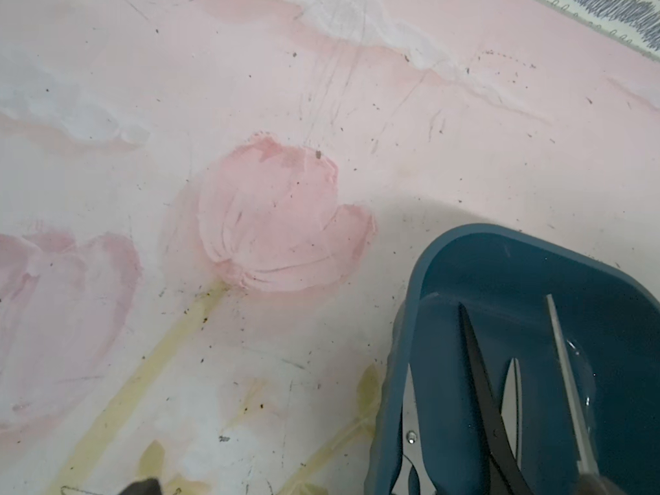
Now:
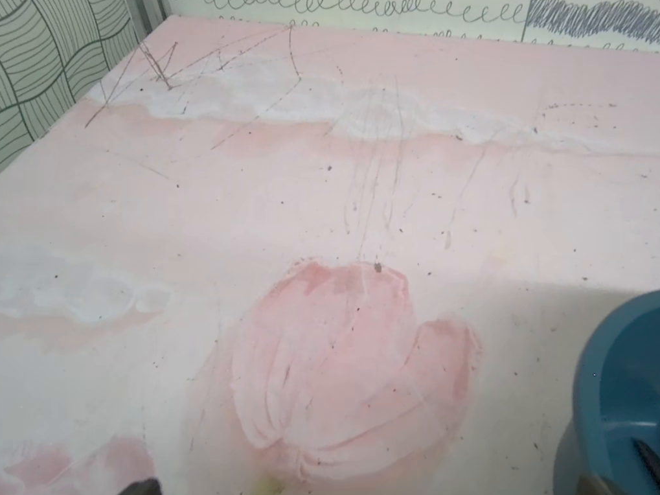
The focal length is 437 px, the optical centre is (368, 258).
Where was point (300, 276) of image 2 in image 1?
[258, 145]
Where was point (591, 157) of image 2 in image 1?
[500, 107]
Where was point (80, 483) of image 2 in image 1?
[84, 257]
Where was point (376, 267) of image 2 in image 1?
[317, 154]
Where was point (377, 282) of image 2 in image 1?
[315, 166]
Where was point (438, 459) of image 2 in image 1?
[331, 292]
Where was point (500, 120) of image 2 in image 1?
[445, 50]
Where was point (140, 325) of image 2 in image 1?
[125, 153]
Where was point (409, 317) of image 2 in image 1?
[333, 198]
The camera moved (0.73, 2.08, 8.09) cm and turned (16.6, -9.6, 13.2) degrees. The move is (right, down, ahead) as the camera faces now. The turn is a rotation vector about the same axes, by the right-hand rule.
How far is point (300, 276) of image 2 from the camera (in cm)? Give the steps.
Same point in image 1: (258, 145)
Lens distortion: small, but non-square pixels can throw off triangulation
Depth by eye: about 23.3 cm
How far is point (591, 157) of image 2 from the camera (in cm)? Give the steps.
Same point in image 1: (500, 107)
Lens distortion: small, but non-square pixels can throw off triangulation
Depth by eye: about 29.5 cm
